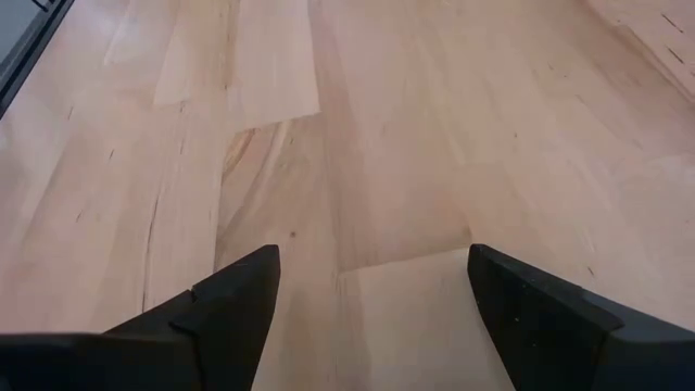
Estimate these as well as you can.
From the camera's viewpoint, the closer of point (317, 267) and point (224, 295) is point (224, 295).
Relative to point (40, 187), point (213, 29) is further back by 5 centimeters.
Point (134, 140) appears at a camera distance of 18 centimeters.
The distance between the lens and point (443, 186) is 13 centimeters.
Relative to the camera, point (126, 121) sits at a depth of 19 centimeters.
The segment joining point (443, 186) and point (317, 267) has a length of 5 centimeters.
